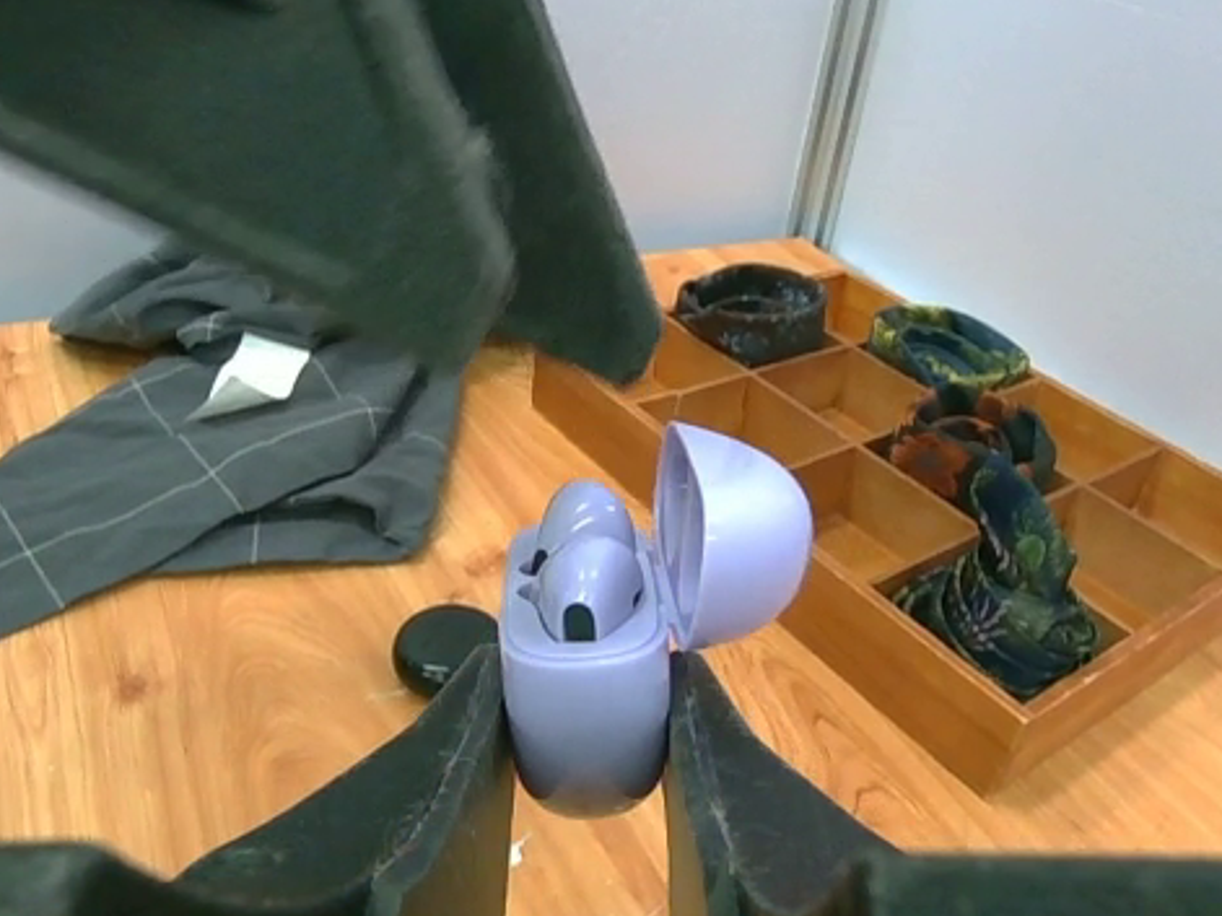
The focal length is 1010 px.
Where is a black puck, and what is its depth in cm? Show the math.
Position in the image: (434, 639)
Edges: (399, 675), (475, 609)
Size in the image = √((475 − 399)² + (675 − 609)²) = 101 px
True size ≈ 4.4 cm
Depth = focal length × true size / size in the image = 1010 × 4.4 / 101 = 44.0 cm
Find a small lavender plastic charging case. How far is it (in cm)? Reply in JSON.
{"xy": [725, 564], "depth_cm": 11.3}
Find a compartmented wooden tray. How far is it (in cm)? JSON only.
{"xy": [1184, 577], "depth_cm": 49.3}
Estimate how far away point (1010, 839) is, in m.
0.40
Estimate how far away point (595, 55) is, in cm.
73.8
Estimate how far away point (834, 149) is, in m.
0.86
